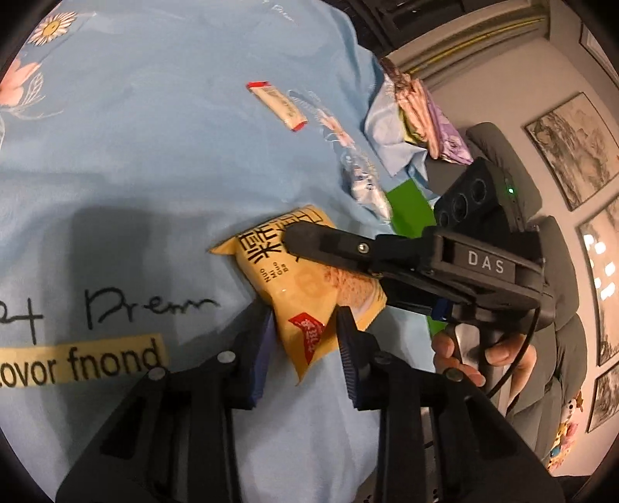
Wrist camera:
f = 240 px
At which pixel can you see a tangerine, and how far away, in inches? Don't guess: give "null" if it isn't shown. null
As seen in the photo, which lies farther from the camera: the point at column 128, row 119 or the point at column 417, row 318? The point at column 417, row 318 is deeper.
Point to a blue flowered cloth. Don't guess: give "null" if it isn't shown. column 155, row 155
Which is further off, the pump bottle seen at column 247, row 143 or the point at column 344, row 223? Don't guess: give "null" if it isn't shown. null
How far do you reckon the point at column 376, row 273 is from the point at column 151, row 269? Best guess: 4.2 inches.
